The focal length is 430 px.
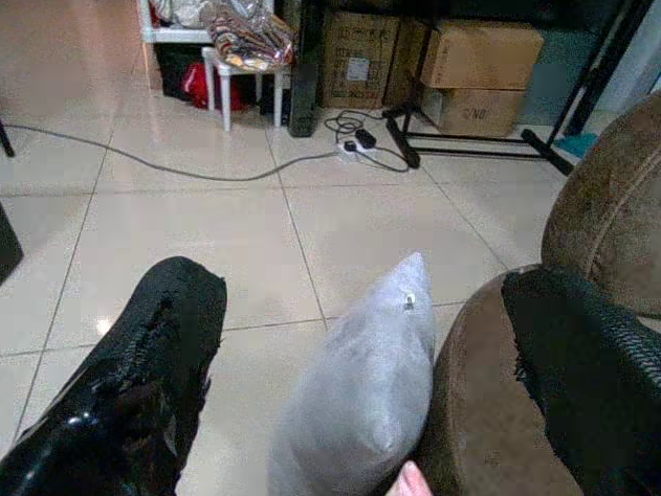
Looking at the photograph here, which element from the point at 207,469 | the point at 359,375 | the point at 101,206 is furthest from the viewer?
the point at 101,206

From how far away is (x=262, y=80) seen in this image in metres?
1.74

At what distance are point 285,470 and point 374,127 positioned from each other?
147.3 centimetres

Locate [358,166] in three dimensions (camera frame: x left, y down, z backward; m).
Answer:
(-0.101, -0.289, -1.518)

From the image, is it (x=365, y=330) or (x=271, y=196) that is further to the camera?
(x=271, y=196)

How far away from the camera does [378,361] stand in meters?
0.45

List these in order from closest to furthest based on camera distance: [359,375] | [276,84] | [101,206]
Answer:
[359,375]
[101,206]
[276,84]

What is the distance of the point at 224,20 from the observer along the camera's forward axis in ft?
4.69

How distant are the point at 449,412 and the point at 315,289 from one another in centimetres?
62.8

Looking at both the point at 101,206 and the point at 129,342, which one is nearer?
the point at 129,342

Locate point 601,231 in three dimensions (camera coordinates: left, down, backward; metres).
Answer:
(-0.323, -0.019, -0.505)

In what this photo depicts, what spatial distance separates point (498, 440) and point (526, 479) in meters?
0.04

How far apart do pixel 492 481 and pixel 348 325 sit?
225 millimetres

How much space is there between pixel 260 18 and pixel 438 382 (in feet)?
4.35

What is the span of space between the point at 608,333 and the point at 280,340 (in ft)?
2.89

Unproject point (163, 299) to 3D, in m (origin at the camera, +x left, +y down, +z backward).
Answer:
(0.029, 0.009, -0.075)

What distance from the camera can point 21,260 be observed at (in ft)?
3.36

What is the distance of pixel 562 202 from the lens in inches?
21.53

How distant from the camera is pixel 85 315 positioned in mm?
922

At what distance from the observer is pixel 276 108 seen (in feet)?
5.39

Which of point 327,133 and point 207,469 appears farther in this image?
point 327,133

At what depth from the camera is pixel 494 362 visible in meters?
0.46

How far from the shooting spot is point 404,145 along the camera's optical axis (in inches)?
64.34
